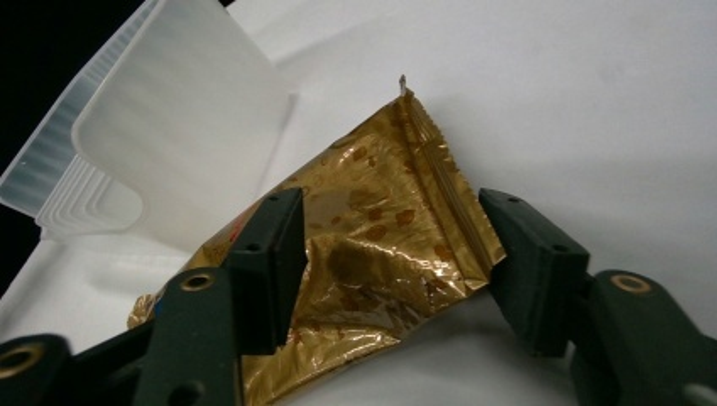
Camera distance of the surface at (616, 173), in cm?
10.7
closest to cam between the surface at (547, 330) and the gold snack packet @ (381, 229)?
surface at (547, 330)
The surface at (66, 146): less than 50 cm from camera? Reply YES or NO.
YES
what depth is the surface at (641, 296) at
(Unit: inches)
2.5
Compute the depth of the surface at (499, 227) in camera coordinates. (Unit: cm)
8.8
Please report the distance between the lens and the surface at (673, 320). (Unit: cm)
5.8
